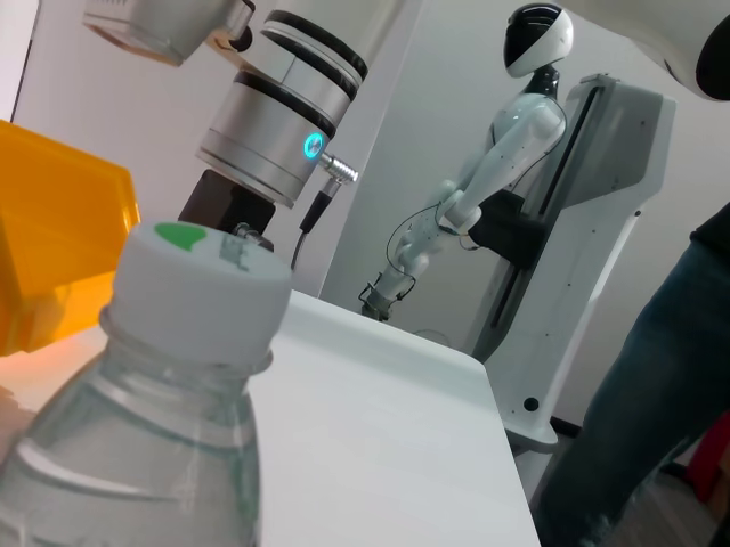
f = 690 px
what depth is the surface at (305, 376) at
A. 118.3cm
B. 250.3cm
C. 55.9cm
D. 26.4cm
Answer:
C
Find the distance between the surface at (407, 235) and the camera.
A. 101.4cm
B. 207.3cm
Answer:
B
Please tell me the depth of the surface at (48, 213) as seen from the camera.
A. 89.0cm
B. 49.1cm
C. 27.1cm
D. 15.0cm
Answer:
B
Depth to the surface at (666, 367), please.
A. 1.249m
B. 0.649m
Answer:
A
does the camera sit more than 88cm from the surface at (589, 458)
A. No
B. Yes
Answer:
B
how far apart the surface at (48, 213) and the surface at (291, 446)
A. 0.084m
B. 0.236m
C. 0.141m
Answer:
B
